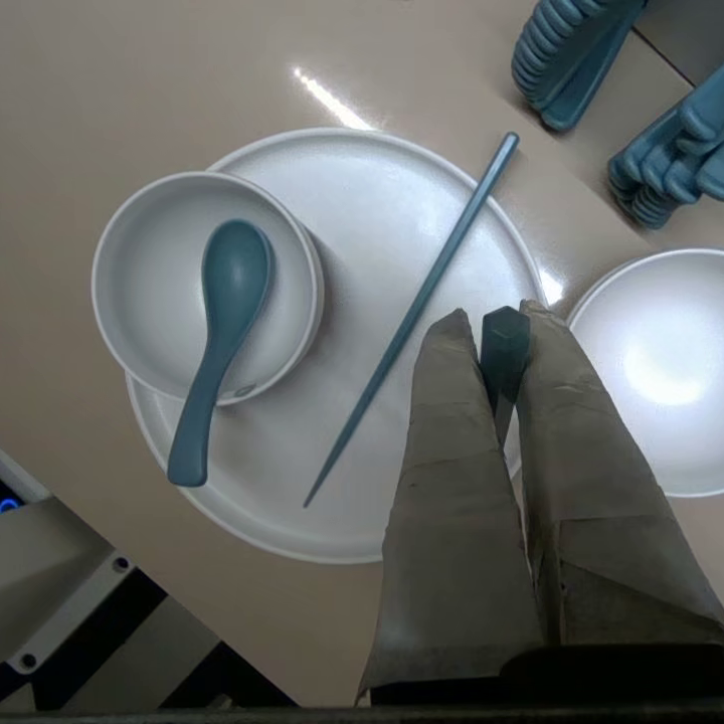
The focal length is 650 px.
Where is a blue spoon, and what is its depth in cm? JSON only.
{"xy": [215, 341], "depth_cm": 35.0}
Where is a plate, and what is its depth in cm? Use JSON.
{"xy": [406, 200], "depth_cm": 36.3}
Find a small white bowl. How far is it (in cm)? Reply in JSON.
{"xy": [145, 270], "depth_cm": 35.0}
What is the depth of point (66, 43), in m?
0.381
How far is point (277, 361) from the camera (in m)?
0.345
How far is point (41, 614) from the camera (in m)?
0.440
